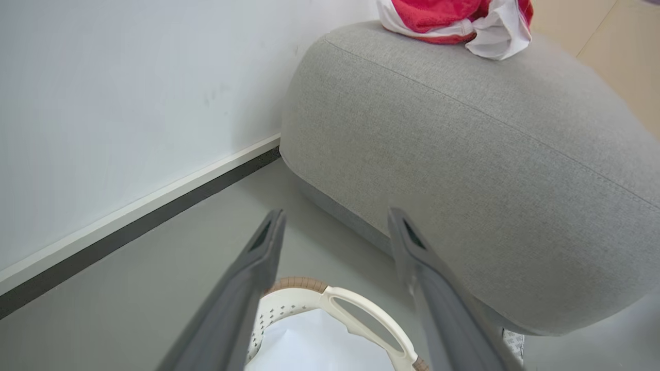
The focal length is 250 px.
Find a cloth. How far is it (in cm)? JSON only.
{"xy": [484, 22], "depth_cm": 33.2}
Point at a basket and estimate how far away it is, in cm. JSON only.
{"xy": [299, 294], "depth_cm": 28.9}
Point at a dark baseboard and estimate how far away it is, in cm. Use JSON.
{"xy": [60, 272], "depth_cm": 34.5}
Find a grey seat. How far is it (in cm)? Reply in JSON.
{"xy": [502, 146], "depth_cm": 27.7}
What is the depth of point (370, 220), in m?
0.42
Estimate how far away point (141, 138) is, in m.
0.35
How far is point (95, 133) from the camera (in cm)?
30.3
